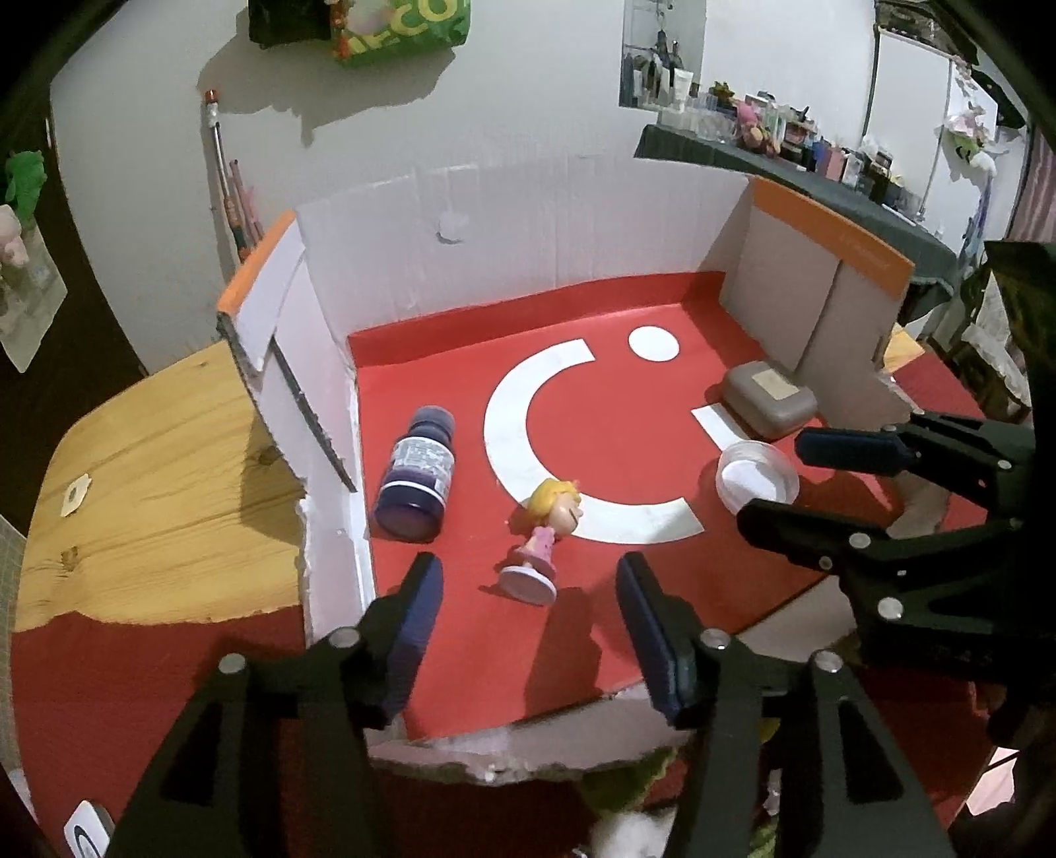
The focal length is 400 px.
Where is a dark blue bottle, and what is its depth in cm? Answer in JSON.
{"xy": [416, 484], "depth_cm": 14.6}
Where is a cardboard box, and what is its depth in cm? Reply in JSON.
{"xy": [401, 248], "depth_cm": 18.0}
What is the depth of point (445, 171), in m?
0.159
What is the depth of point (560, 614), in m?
0.139
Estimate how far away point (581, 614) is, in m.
0.138
